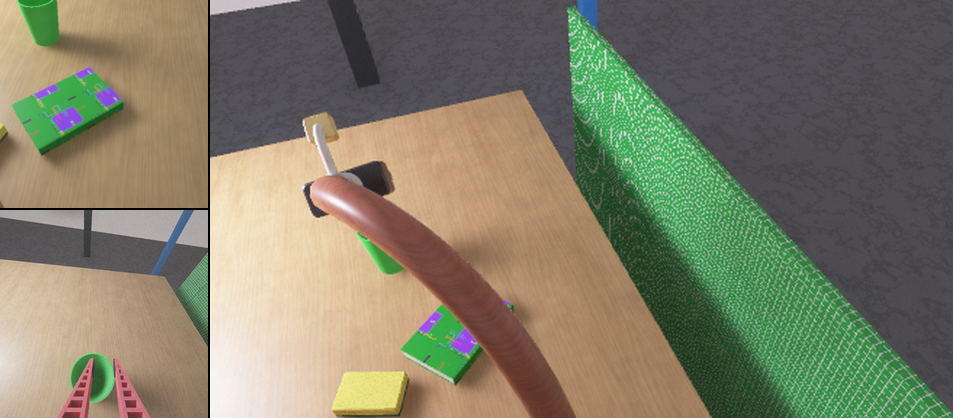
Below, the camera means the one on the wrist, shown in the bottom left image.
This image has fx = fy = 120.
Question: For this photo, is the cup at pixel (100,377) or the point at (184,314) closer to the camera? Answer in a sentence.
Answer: Between the cup at pixel (100,377) and the point at (184,314), the one closer to the camera is the cup at pixel (100,377).

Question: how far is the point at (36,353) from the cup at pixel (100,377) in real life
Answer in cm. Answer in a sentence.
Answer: In the real scene, the cup at pixel (100,377) and the point at (36,353) are separated by 20.1 centimetres, point to point.

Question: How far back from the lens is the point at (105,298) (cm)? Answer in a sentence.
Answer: Measured from the camera, the point at (105,298) is 53.4 centimetres away.

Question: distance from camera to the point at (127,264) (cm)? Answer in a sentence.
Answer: From the lens, the point at (127,264) is about 262.6 centimetres away.

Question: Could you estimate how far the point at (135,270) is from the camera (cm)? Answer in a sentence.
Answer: The range from the camera to the point at (135,270) is 251.9 centimetres.

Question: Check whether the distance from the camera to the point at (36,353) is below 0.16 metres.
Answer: No.

